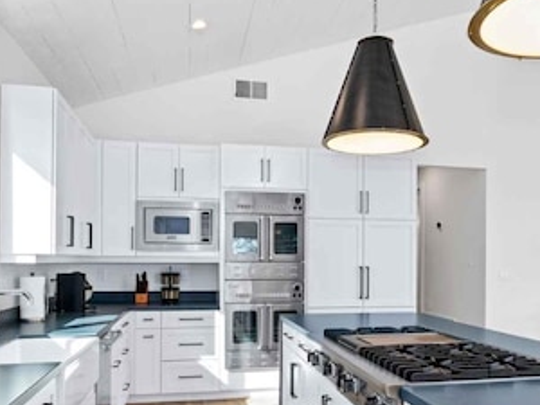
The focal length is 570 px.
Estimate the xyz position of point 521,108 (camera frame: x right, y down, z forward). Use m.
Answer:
(2.89, -1.06, 6.53)

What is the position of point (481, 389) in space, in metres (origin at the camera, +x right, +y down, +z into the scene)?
(0.61, 0.54, 1.55)

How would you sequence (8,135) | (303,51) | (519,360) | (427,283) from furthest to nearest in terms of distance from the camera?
(427,283) > (303,51) > (8,135) > (519,360)

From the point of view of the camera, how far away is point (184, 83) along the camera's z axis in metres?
5.92

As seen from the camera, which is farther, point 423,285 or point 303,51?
point 423,285

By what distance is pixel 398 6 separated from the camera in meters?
5.54

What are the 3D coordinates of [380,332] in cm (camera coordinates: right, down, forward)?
(56, 66, 280)

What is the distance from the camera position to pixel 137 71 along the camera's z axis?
523 cm

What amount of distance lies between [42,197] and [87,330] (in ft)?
2.74

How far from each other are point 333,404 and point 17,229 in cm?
215

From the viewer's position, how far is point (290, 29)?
5.29 m

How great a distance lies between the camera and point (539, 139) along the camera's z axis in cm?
655

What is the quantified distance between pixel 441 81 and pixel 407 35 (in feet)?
2.04

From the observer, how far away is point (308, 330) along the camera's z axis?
3.03m

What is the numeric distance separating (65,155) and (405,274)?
3.15m

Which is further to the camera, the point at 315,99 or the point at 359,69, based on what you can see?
the point at 315,99

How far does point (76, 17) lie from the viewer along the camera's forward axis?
3848mm

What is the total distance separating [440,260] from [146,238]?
13.1ft

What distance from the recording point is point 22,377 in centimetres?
201

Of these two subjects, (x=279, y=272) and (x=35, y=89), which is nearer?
(x=35, y=89)

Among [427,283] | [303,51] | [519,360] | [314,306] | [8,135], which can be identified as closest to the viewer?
[519,360]

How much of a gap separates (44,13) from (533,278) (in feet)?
18.0

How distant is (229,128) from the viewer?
5942 mm
